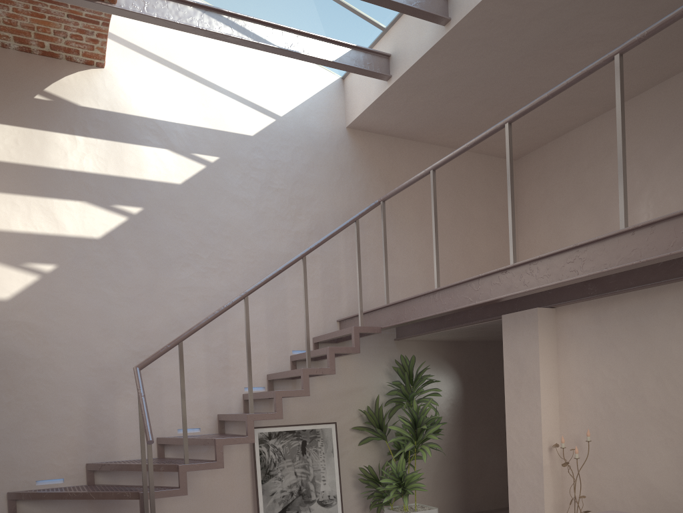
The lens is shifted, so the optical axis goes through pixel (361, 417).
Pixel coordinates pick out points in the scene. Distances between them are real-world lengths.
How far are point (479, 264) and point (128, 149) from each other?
13.0 ft

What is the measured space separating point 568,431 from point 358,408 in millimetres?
2469

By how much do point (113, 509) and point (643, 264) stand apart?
4.53 metres

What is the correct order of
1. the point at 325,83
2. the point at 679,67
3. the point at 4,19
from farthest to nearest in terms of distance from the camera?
the point at 325,83 → the point at 679,67 → the point at 4,19

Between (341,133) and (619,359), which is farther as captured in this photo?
(341,133)

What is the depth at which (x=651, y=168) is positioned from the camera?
5.86 metres

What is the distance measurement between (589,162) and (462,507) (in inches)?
159

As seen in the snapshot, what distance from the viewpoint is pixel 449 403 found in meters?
7.02

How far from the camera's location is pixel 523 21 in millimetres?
4683

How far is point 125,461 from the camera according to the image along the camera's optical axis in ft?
17.1

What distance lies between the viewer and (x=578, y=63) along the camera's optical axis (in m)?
5.31

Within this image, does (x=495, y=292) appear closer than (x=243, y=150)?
Yes

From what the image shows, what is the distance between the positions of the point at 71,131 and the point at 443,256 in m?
3.91

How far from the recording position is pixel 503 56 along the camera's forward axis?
516cm

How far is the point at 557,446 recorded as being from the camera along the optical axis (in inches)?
177

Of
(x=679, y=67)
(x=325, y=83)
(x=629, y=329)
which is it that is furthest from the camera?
(x=325, y=83)

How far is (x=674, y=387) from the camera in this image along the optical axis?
12.5ft

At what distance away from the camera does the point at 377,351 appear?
6.56m

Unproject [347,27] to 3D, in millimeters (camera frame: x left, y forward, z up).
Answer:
(138, 5619, 3625)

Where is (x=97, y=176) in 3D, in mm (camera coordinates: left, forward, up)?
(2291, 5241, 2091)

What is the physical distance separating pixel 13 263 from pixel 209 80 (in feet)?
8.18

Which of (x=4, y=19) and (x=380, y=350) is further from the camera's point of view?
(x=380, y=350)

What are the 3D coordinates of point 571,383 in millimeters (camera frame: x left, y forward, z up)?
(-1575, 4536, 259)
